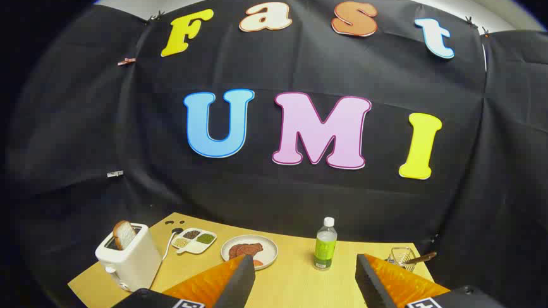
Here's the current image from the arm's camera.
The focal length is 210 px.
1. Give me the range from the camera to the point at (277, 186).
Somewhere near 32.6 inches.
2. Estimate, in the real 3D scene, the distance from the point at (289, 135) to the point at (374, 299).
Just about 28.7 inches.
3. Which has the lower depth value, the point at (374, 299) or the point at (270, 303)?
Going with the point at (374, 299).
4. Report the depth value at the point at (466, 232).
It's 21.4 inches away.
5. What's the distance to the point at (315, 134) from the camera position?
About 29.9 inches.
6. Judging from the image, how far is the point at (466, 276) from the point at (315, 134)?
It comes to 39.7 inches.
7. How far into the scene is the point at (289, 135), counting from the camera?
It's about 30.8 inches away.
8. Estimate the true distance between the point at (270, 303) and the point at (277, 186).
Roughly 20.1 inches in a straight line.
